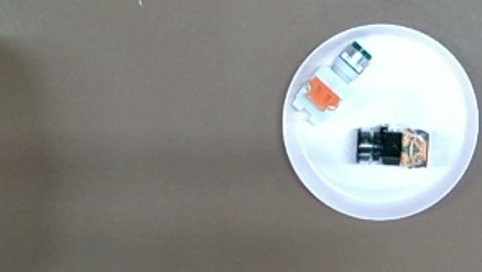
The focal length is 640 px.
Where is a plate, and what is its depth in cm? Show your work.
Pixel: (415, 86)
Edges: (380, 25), (380, 220)
Span in pixels = 220 - 25 = 195 px
Real span ≈ 18.4 cm
Depth = focal length · real span / span in pixels = 640 · 18.4 / 195 = 60.4 cm
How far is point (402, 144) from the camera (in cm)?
60.8
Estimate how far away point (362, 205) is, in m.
0.621
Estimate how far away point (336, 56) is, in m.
0.592
